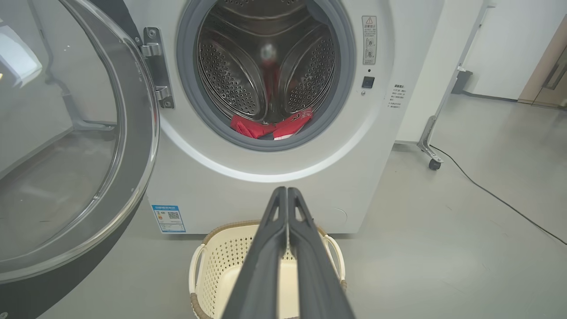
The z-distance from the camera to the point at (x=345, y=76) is 0.40 metres.
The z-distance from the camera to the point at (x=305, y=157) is 0.49 metres.
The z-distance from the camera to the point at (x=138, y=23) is 0.33 metres.
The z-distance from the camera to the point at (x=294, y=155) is 0.49 metres.
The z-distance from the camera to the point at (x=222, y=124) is 0.44 metres.
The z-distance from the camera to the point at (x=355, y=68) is 0.39 metres.
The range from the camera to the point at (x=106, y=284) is 0.41 metres.
